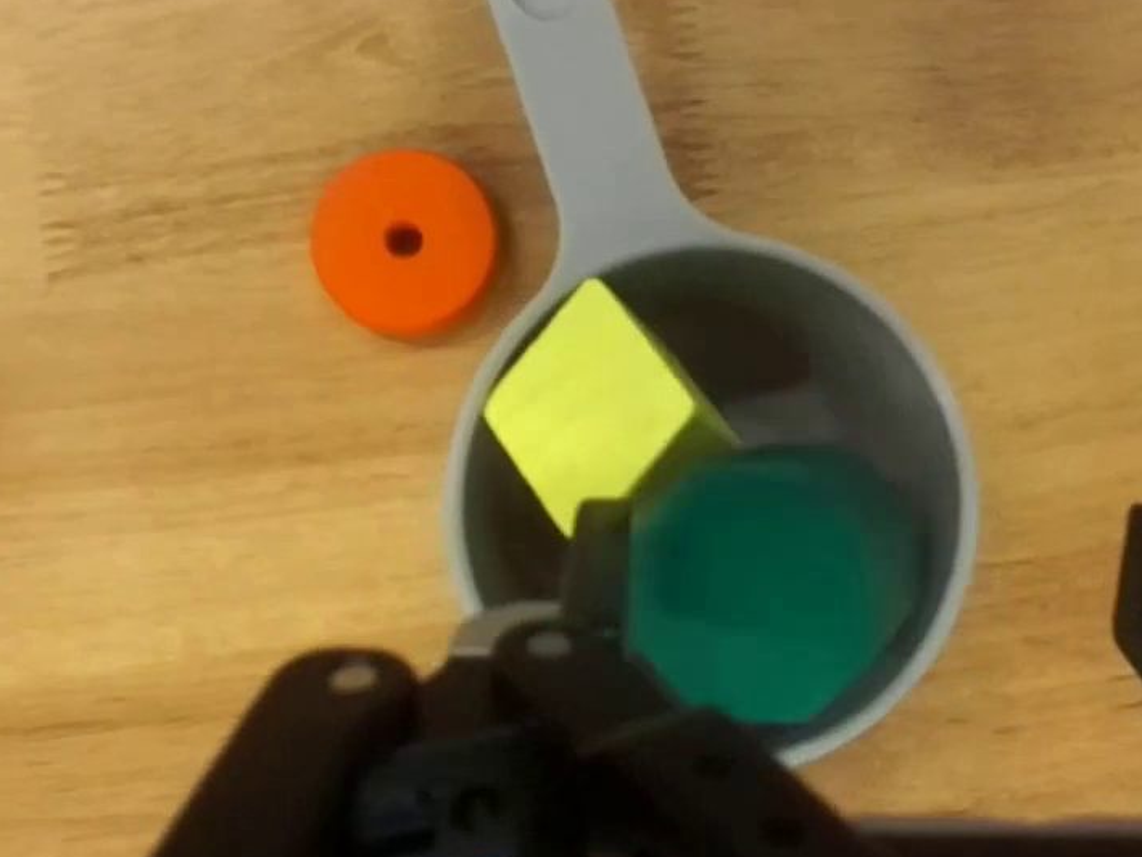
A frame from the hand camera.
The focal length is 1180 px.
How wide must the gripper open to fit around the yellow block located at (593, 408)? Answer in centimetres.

3.0 cm, roughly.

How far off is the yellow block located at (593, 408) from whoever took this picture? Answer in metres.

Somewhere near 0.181 m.

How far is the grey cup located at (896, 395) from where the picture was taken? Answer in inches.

Somewhere near 8.3 in.

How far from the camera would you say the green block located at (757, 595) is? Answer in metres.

About 0.179 m from the camera.

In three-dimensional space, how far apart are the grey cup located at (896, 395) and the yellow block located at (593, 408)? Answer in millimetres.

Roughly 61 mm.

